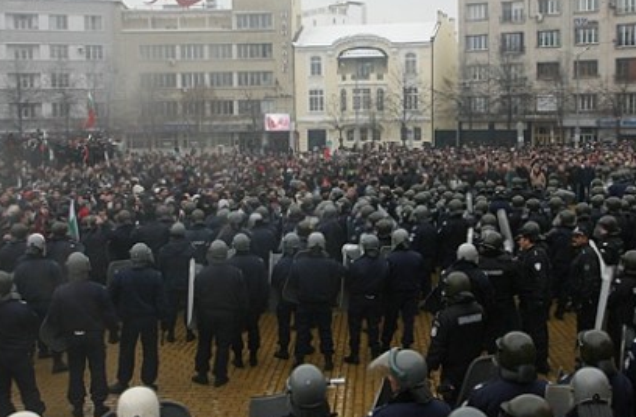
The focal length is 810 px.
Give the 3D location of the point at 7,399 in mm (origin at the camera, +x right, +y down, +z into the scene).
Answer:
(-3450, 2118, 8859)

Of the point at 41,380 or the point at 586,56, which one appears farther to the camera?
the point at 586,56

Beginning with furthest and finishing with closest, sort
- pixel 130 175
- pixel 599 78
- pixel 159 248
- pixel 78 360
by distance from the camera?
pixel 599 78 → pixel 130 175 → pixel 159 248 → pixel 78 360

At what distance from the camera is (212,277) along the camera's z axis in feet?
34.1

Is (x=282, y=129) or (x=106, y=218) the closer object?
(x=106, y=218)

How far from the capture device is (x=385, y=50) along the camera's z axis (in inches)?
2779

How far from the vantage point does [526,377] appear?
18.3ft

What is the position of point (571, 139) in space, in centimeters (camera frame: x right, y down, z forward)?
(2013, -551, 6549)

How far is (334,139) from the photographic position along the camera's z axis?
7200 centimetres

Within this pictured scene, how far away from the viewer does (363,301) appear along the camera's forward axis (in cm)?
1116

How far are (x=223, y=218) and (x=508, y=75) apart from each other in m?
56.7

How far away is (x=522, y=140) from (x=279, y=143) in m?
21.8

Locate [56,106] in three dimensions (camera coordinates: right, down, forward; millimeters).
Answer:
(-23365, -9134, 71945)

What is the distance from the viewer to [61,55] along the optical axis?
74.1 metres

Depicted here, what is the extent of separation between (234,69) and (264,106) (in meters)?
4.62

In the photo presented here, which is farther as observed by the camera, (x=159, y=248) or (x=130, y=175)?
(x=130, y=175)

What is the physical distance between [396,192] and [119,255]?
7.77 metres

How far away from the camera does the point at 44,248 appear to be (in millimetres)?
11212

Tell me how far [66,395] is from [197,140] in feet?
208

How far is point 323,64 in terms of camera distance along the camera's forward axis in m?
72.2

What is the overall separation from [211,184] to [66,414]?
13.8 meters

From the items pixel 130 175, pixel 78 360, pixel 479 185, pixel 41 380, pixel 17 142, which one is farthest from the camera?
pixel 17 142

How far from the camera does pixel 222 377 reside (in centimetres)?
1081
